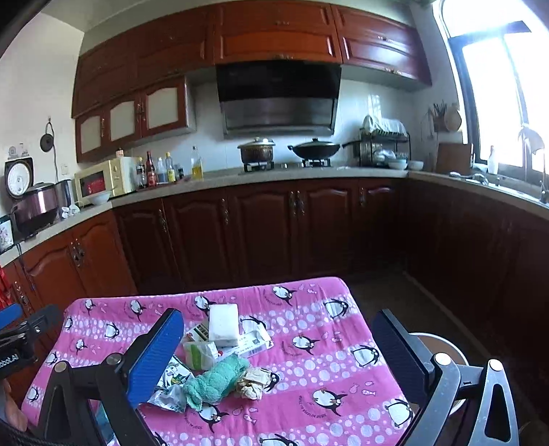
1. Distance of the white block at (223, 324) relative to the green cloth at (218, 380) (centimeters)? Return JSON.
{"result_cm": 13.3}
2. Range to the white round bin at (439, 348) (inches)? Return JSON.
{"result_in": 15.7}
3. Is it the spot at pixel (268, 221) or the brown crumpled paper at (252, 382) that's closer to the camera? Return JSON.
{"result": "brown crumpled paper at (252, 382)"}
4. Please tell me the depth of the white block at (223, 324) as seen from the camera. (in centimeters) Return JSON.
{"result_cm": 39.7}
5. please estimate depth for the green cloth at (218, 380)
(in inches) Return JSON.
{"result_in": 10.7}
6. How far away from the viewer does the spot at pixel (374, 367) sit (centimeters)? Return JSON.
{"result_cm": 30.4}
